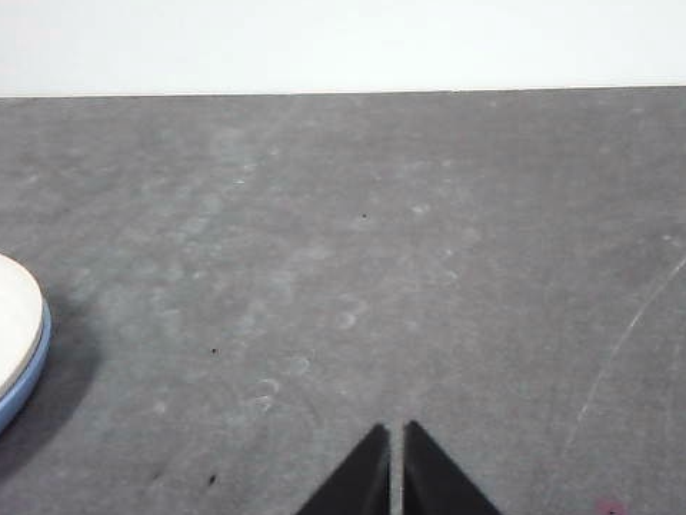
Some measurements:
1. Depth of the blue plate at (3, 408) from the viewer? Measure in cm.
27.8 cm
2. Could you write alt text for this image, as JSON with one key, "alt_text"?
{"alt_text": "A scuffed grey surface with a round white and blue object partly in view at the left and two dark gripper fingers at the bottom."}
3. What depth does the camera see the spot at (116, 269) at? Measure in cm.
42.5 cm
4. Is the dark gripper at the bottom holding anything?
No, there is nothing visible between its two dark fingers.
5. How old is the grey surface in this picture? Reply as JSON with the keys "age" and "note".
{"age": null, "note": "The photo can't show how old the surface is."}
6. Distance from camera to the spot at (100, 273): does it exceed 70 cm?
No
